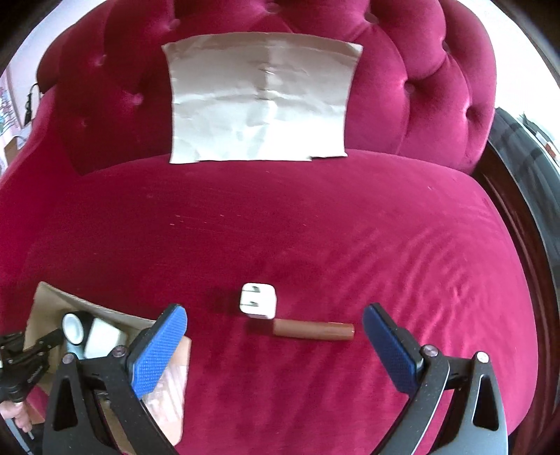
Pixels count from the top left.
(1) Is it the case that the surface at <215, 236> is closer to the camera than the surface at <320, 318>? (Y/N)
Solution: N
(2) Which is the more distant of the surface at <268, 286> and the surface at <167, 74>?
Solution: the surface at <167, 74>
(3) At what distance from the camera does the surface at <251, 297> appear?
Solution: ~18.0cm
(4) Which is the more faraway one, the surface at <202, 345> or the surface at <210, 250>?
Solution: the surface at <210, 250>
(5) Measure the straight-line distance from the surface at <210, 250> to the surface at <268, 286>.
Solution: ~9.1cm
